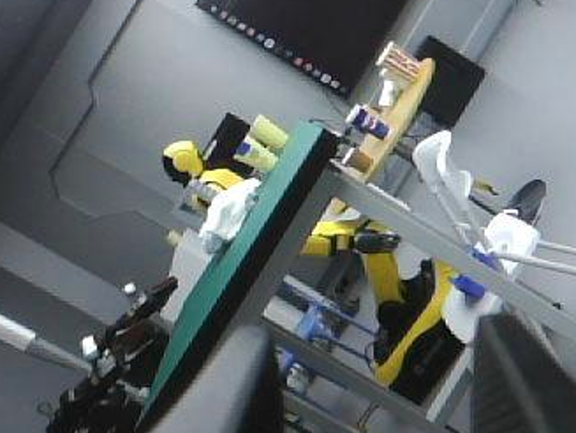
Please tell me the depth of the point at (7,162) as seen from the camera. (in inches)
roughly 257.4 in

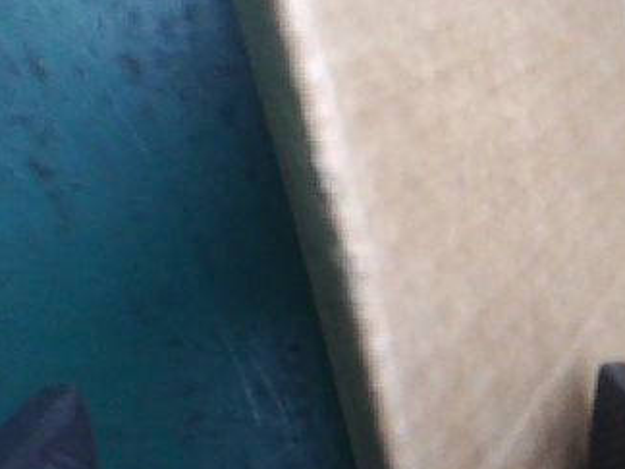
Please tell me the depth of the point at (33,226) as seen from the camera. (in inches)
roughly 7.6 in

